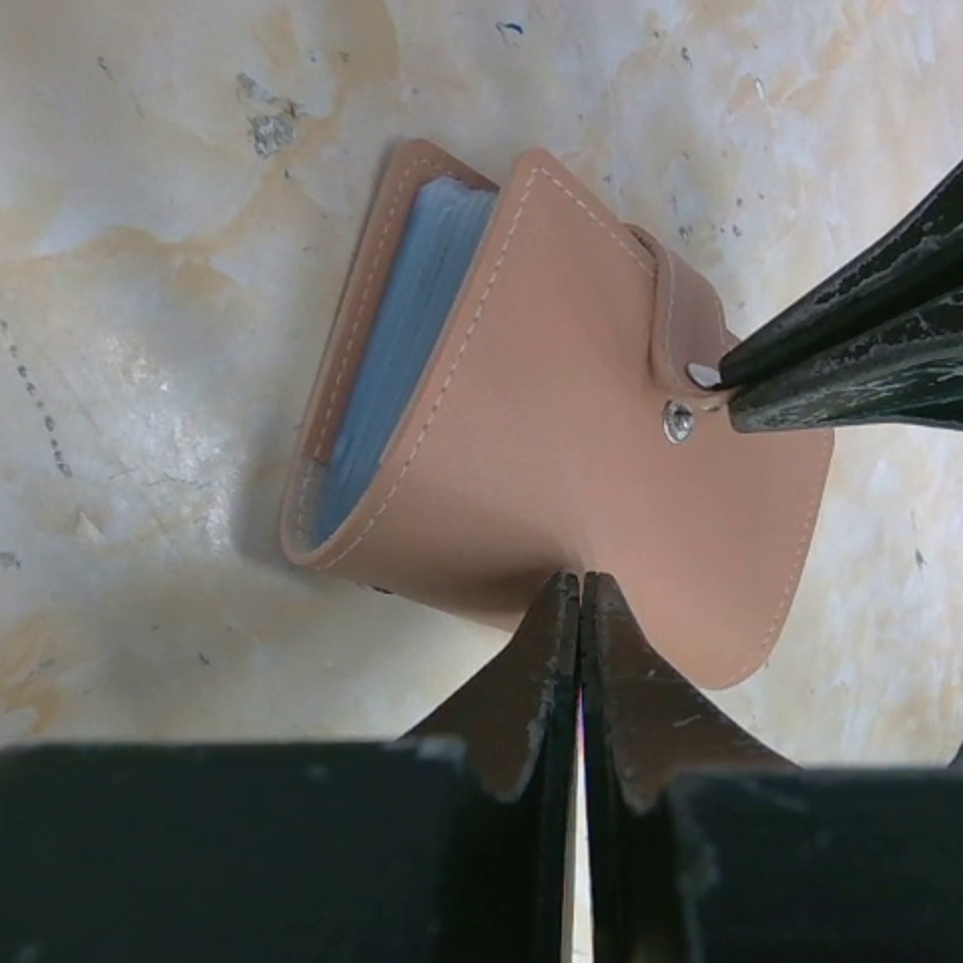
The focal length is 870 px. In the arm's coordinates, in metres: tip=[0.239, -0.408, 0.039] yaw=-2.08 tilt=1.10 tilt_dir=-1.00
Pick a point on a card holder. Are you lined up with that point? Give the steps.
Card holder: pixel (568, 462)
Spot straight below the gripper: (489, 584)
Offset right in the image ≈ -0.004 m
Offset up in the image ≈ 0.023 m
Image right, in the arm's axes = (cos(yaw), sin(yaw)) = (cos(-2.08), sin(-2.08)) = (-0.487, -0.873)
Image up, in the arm's axes = (-sin(yaw), cos(yaw)) = (0.873, -0.487)
Move = offset right × image right + offset up × image up = -0.004 × (-0.487, -0.873) + 0.023 × (0.873, -0.487) = (0.022, -0.008) m
New position = tip + move = (0.239, -0.408) + (0.022, -0.008) = (0.261, -0.416) m
Distance to move = √(0.022² + (-0.008)²) = 0.023 m
Lined up (within 0.02 m)? 0.023 ≥ 0.02, so no
